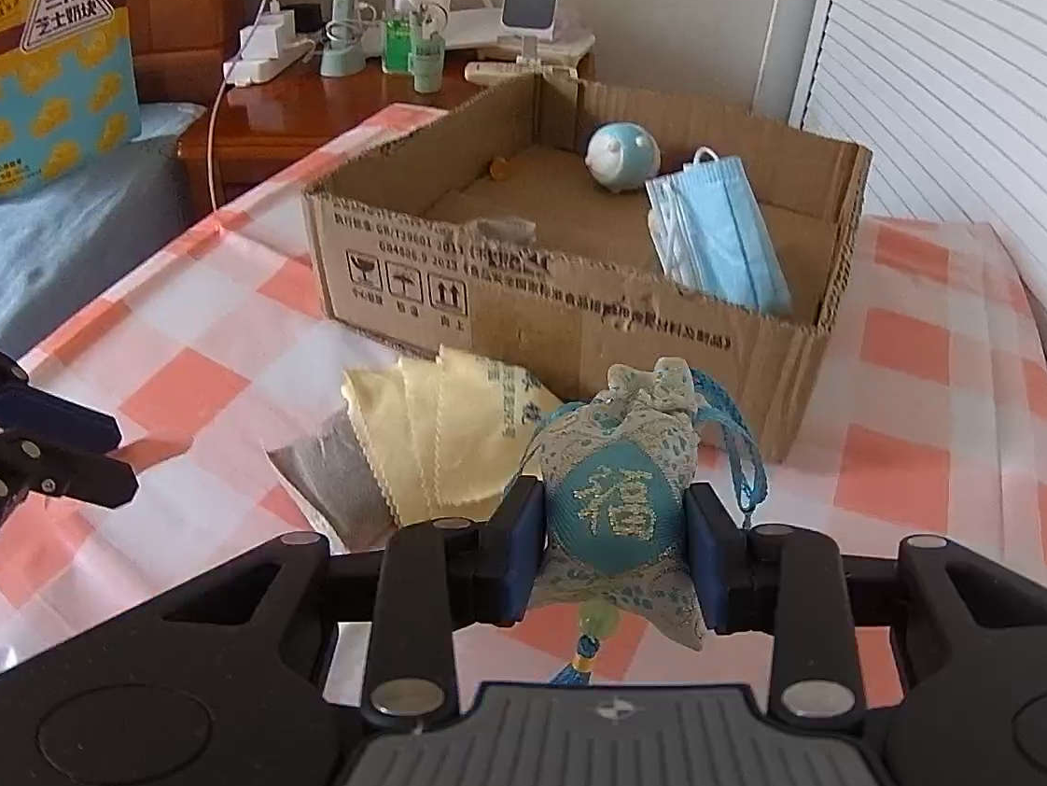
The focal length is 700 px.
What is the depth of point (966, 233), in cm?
51.4
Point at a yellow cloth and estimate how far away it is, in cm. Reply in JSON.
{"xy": [443, 429], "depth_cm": 27.3}
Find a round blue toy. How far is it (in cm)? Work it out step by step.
Location: (620, 151)
Edges: (585, 157), (660, 157)
Size in pixels = 660 - 585 = 75 px
True size ≈ 4.9 cm
Depth = focal length × true size / size in pixels = 700 × 4.9 / 75 = 45.7 cm
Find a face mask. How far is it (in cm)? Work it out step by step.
Location: (713, 245)
Edges: (660, 261), (763, 224)
Size in pixels = √((763 - 660)² + (261 - 224)²) = 109 px
True size ≈ 5.3 cm
Depth = focal length × true size / size in pixels = 700 × 5.3 / 109 = 34.0 cm
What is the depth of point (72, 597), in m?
0.20
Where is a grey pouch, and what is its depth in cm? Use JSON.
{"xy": [329, 471], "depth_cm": 25.7}
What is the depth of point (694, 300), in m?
0.26
